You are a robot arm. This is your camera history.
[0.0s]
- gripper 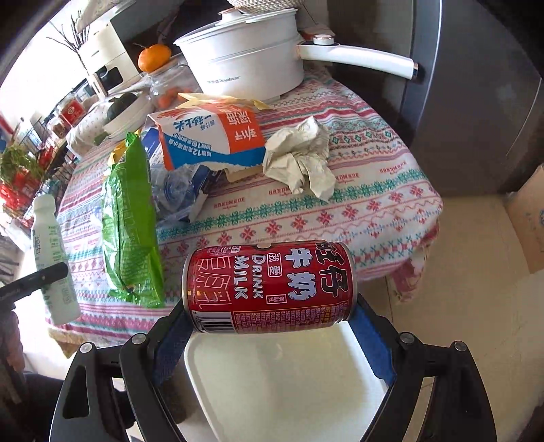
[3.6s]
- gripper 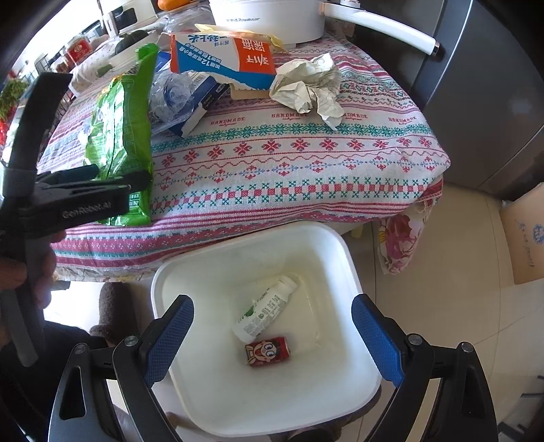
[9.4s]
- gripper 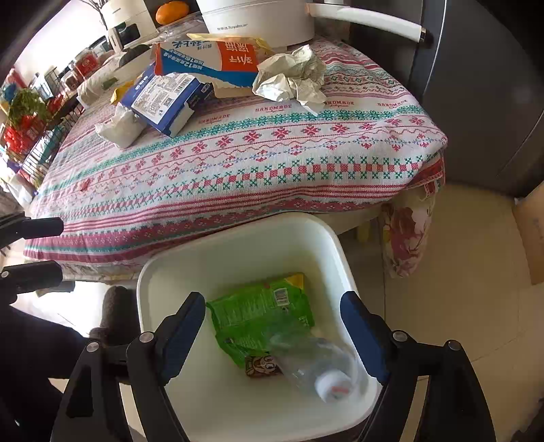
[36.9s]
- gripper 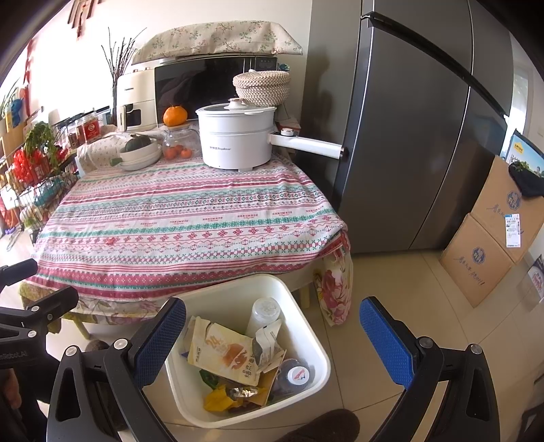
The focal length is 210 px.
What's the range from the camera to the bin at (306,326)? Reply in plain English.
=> Around 29.5 centimetres.
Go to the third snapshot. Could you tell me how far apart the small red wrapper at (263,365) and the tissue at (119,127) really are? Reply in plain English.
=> approx 44.9 centimetres
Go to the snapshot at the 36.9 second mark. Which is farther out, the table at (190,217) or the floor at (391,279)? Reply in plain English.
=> The floor, it's more distant.
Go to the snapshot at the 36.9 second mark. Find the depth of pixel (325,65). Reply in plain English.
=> Around 54.3 centimetres.
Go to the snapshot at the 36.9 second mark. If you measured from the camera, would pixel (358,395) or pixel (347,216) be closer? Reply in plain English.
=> I'd say pixel (358,395).
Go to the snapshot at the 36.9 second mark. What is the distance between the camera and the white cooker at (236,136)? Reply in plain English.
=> Close to 48.1 centimetres.
